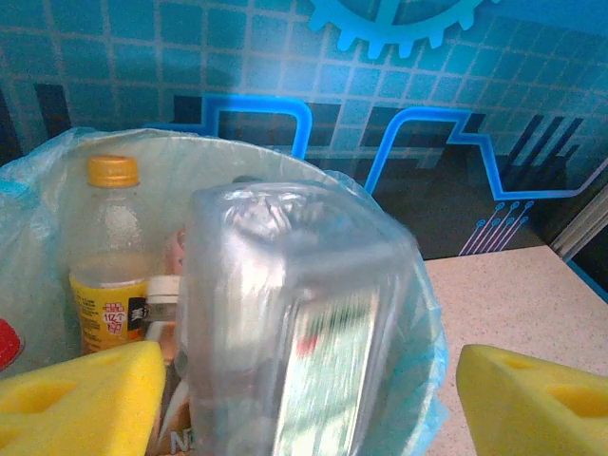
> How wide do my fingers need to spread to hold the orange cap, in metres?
0.020
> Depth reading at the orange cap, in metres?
0.234
